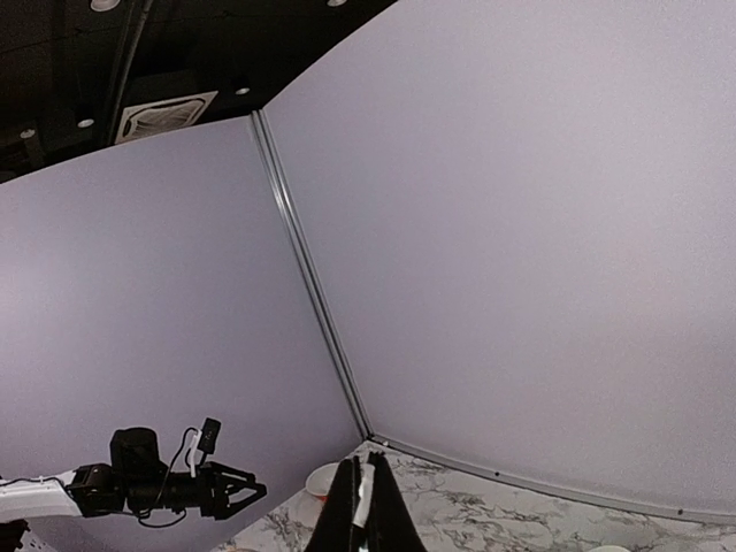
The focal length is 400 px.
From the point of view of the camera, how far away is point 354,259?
0.897 metres

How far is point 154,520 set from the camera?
710mm

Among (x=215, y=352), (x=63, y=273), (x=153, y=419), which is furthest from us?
(x=215, y=352)

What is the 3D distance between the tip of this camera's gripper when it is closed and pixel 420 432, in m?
0.919

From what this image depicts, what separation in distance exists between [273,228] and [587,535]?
970 mm

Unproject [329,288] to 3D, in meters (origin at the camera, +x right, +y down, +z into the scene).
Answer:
(-0.073, 0.039, 1.012)

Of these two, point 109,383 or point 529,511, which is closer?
point 529,511

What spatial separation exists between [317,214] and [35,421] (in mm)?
807

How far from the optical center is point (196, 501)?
1.570ft

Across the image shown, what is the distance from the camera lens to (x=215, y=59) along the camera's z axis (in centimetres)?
295.4

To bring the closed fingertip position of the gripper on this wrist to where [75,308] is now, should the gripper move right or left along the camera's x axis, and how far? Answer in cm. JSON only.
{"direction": "left", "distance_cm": 58.9}

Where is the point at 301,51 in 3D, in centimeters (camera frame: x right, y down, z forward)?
(-53.0, -208.3, 332.0)

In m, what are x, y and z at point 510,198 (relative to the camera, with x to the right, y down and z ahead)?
(0.231, -0.113, 0.568)

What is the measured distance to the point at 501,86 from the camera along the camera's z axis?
510 mm

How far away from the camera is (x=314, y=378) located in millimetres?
1035

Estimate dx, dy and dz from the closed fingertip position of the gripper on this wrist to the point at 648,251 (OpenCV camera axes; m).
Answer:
(0.383, -0.080, 0.336)

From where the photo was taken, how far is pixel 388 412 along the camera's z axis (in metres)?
1.006

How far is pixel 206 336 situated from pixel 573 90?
85.7 centimetres

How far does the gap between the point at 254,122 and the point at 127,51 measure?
2391mm

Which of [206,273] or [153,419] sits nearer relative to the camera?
[153,419]

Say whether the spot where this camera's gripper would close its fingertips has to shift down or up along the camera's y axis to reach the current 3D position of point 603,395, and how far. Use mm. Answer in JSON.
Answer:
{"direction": "down", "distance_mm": 146}

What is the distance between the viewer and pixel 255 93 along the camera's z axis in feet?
12.002

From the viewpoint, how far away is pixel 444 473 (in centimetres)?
82.2

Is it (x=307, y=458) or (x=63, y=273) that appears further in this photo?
(x=307, y=458)

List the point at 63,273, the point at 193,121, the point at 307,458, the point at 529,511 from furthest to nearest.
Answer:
1. the point at 193,121
2. the point at 307,458
3. the point at 63,273
4. the point at 529,511

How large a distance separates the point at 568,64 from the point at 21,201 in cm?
100.6

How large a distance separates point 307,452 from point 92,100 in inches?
130.01
